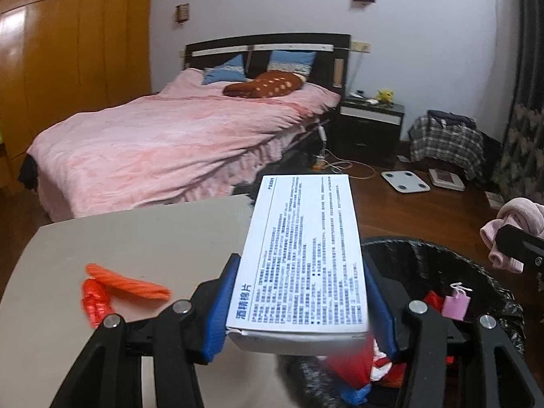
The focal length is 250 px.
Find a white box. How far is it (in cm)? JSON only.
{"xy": [299, 292], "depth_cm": 9.3}
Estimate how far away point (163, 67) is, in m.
2.736
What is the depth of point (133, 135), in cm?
82.7
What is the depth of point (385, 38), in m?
1.721
